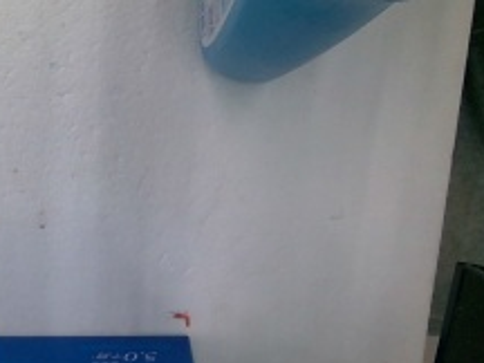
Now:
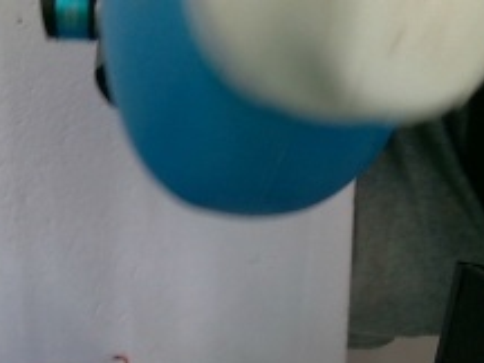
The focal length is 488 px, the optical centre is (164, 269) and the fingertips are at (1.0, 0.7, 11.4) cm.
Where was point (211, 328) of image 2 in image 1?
[283, 290]
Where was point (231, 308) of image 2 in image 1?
[306, 269]
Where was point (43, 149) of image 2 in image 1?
[118, 75]
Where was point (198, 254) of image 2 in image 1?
[276, 205]
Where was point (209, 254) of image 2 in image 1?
[288, 206]
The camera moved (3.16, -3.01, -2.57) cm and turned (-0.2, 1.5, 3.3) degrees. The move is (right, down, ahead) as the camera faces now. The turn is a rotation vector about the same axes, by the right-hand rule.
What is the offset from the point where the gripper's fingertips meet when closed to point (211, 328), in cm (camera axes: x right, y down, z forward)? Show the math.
Match in image 1: (283, 290)
Lens distortion: small
Corrected for the turn = (283, 290) rotated by (0.2, -1.5, -3.3) degrees = (270, 282)
Disparity in x = 270 - 211 = 59 px
Pixels from centre = 270 - 164 = 106 px
Depth = (focal length * move right - pixels from centre * move ahead) / disparity = (488 * 3.16 - 106 * (-2.57)) / 59 = (1542.08 - (-272.42)) / 59 = 1814.5 / 59 = 30.8 cm
Right of the camera = (x - centre x) * depth / focal length = (211 - 164) * 30.8 / 488 = 3.0 cm
Down from the camera = (y - centre y) * depth / focal length = (328 - 269) * 30.8 / 488 = 3.7 cm
Offset = (right, down, depth) - fingertips = (3.0, 3.7, 30.8) - (1.0, 0.7, 11.4) = (2.0, 3.0, 19.4) cm
Is that point where the fingertips would close? no
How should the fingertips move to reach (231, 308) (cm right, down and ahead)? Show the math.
Match in image 1: (306, 269)
Lens distortion: small
Corrected for the turn = (306, 269) rotated by (0.2, -1.5, -3.3) degrees = (292, 260)
Disparity in x = 292 - 231 = 61 px
Pixels from centre = 292 - 164 = 128 px
Depth = (focal length * move right - pixels from centre * move ahead) / disparity = (488 * 3.16 - 128 * (-2.57)) / 61 = (1542.08 - (-328.96)) / 61 = 1871.04 / 61 = 30.7 cm
Right of the camera = (x - centre x) * depth / focal length = (231 - 164) * 30.7 / 488 = 4.2 cm
Down from the camera = (y - centre y) * depth / focal length = (308 - 269) * 30.7 / 488 = 2.5 cm
Offset = (right, down, depth) - fingertips = (4.2, 2.5, 30.7) - (1.0, 0.7, 11.4) = (3.2, 1.8, 19.3) cm
Is that point where the fingertips would close? no
